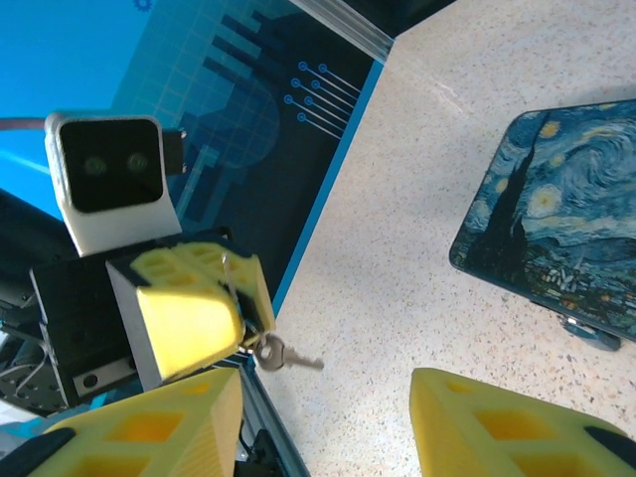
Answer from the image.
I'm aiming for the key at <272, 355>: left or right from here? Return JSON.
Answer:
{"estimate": "left"}
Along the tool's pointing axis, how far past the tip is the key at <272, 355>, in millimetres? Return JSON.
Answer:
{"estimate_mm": 46}
